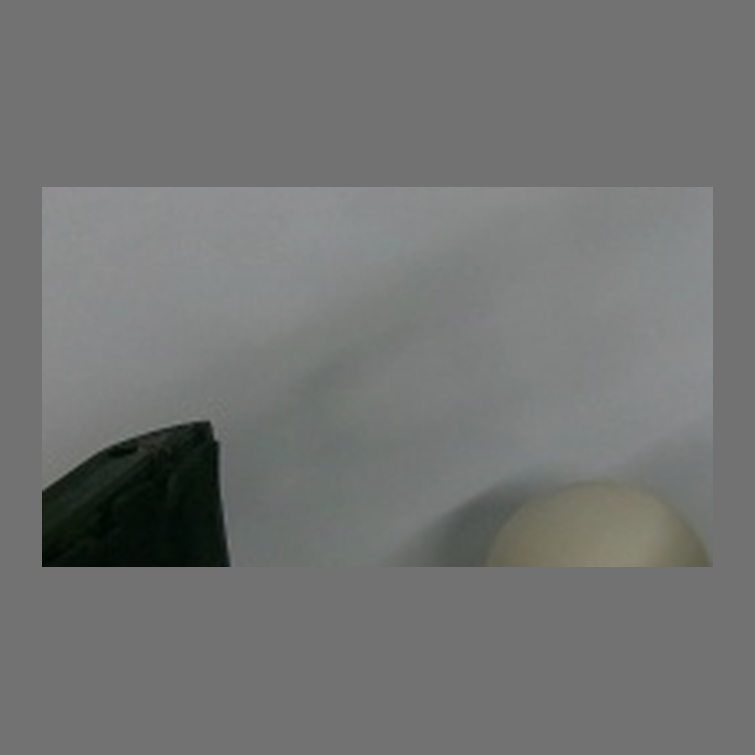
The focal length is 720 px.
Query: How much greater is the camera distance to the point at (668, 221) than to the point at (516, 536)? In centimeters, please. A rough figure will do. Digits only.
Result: 5
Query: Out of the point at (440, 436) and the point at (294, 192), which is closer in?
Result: point at (440, 436)
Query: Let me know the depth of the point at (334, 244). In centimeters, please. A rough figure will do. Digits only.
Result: 17
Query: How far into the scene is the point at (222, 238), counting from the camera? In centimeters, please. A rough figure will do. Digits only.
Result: 17
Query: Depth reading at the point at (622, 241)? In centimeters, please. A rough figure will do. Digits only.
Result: 16
